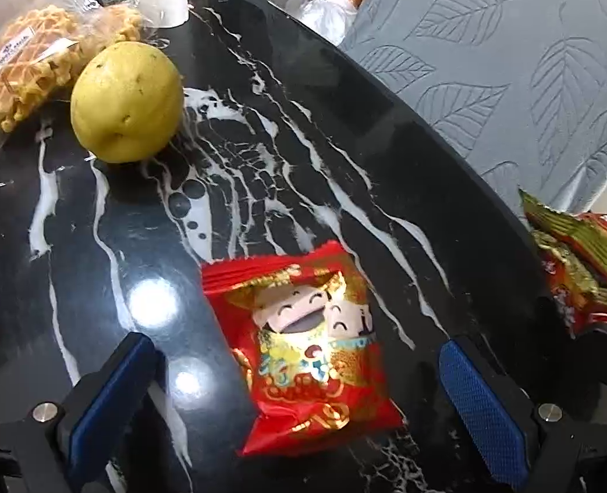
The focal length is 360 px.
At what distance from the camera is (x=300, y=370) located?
0.091 meters

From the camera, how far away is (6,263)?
4.80 inches

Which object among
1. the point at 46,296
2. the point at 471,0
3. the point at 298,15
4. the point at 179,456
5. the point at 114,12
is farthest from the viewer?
the point at 298,15

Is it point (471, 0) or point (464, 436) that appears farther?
point (471, 0)

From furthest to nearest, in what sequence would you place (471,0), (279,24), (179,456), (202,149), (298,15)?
(298,15) > (471,0) > (279,24) > (202,149) > (179,456)

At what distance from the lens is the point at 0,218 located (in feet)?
0.436

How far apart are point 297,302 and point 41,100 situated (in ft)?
0.618

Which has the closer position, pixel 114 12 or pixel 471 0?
pixel 114 12

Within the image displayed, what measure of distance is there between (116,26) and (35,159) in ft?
0.355

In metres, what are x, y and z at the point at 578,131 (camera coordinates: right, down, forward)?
(0.281, -0.113, 0.269)

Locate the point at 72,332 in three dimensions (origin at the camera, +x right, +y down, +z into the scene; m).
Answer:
(-0.087, 0.034, 0.113)

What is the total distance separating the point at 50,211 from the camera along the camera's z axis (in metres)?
0.138

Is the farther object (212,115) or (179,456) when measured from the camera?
(212,115)

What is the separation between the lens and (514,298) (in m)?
0.139

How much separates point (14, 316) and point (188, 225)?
8.8 cm

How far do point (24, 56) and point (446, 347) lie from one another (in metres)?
0.256

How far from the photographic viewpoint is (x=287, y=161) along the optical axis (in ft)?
0.542

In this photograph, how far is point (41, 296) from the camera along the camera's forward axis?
11.8 centimetres

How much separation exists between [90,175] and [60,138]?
45 mm

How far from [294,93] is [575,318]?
0.180m

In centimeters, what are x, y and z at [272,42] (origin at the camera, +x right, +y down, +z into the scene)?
(-2.1, -14.7, 22.7)

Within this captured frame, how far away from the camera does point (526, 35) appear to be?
280mm

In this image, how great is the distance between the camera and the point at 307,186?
15.8 centimetres
